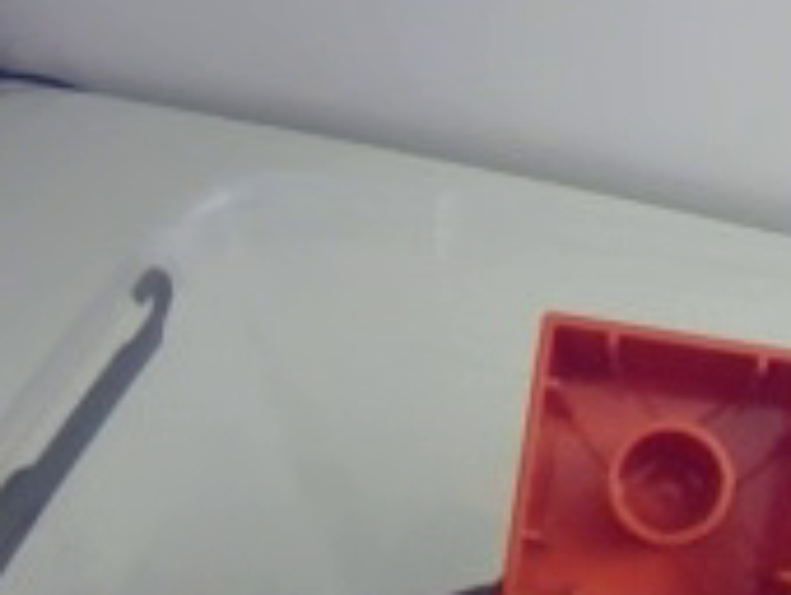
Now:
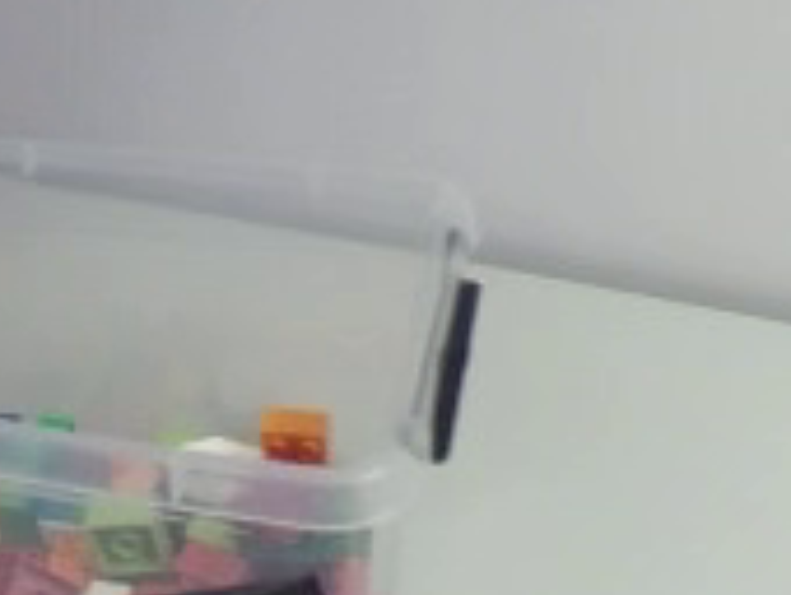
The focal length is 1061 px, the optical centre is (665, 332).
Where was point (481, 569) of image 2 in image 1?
out of view
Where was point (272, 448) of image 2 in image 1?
out of view
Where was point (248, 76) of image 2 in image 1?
[740, 19]
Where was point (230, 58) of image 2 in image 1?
out of view
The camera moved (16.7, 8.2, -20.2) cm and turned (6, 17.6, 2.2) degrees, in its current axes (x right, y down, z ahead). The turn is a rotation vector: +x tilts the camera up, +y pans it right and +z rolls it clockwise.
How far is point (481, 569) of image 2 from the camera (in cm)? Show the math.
In image 1: out of view, so can't triangulate
Depth by eye ≈ 49.9 cm
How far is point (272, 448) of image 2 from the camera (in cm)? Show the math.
In image 1: out of view, so can't triangulate
Depth by eye ≈ 46.9 cm
